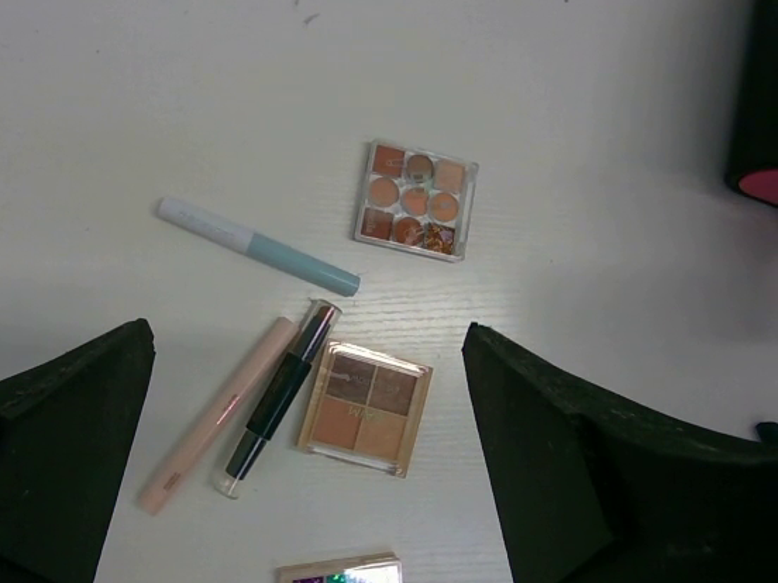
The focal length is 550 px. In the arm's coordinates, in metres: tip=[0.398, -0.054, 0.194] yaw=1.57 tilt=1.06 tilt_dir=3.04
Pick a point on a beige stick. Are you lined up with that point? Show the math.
Beige stick: at (221, 416)
Going straight down, the gripper lands at: (262, 351)
Error right in the image ≈ -0.022 m
Error up in the image ≈ -0.036 m
Image right, in the arm's axes = (cos(yaw), sin(yaw)) = (cos(1.57), sin(1.57)) = (0.001, 1.000)
Image up, in the arm's axes = (-sin(yaw), cos(yaw)) = (-1.000, 0.001)
Move = error right · image right + error up · image up = -0.022 · (0.001, 1.000) + (-0.036) · (-1.000, 0.001) = (0.036, -0.022) m
Goal = tip + move = (0.398, -0.054) + (0.036, -0.022) = (0.434, -0.076) m
Distance to move = √(0.036² + (-0.022)²) = 0.042 m
Lined up (within 0.02 m)? 0.042 ≥ 0.02, so no
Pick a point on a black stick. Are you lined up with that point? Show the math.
Black stick: at (281, 397)
Going straight down, the gripper lands at: (262, 351)
Error right in the image ≈ 0.011 m
Error up in the image ≈ -0.026 m
Image right, in the arm's axes = (cos(yaw), sin(yaw)) = (cos(1.57), sin(1.57)) = (0.001, 1.000)
Image up, in the arm's axes = (-sin(yaw), cos(yaw)) = (-1.000, 0.001)
Move = error right · image right + error up · image up = 0.011 · (0.001, 1.000) + (-0.026) · (-1.000, 0.001) = (0.026, 0.011) m
Goal = tip + move = (0.398, -0.054) + (0.026, 0.011) = (0.424, -0.043) m
Distance to move = √(0.026² + 0.011²) = 0.028 m
Lined up (within 0.02 m)? 0.028 ≥ 0.02, so no
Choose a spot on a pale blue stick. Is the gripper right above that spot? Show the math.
Pale blue stick: at (255, 247)
Going straight down, the gripper lands at: (262, 351)
Error right in the image ≈ -0.005 m
Error up in the image ≈ 0.060 m
Image right, in the arm's axes = (cos(yaw), sin(yaw)) = (cos(1.57), sin(1.57)) = (0.001, 1.000)
Image up, in the arm's axes = (-sin(yaw), cos(yaw)) = (-1.000, 0.001)
Move = error right · image right + error up · image up = -0.005 · (0.001, 1.000) + 0.060 · (-1.000, 0.001) = (-0.060, -0.005) m
Goal = tip + move = (0.398, -0.054) + (-0.060, -0.005) = (0.338, -0.059) m
Distance to move = √((-0.060)² + (-0.005)²) = 0.060 m
Lined up (within 0.02 m)? 0.060 ≥ 0.02, so no
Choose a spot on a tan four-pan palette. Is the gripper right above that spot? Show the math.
Tan four-pan palette: at (365, 407)
Going straight down, the gripper lands at: (262, 351)
Error right in the image ≈ 0.062 m
Error up in the image ≈ -0.033 m
Image right, in the arm's axes = (cos(yaw), sin(yaw)) = (cos(1.57), sin(1.57)) = (0.001, 1.000)
Image up, in the arm's axes = (-sin(yaw), cos(yaw)) = (-1.000, 0.001)
Move = error right · image right + error up · image up = 0.062 · (0.001, 1.000) + (-0.033) · (-1.000, 0.001) = (0.033, 0.062) m
Goal = tip + move = (0.398, -0.054) + (0.033, 0.062) = (0.431, 0.008) m
Distance to move = √(0.033² + 0.062²) = 0.070 m
Lined up (within 0.02 m)? 0.070 ≥ 0.02, so no
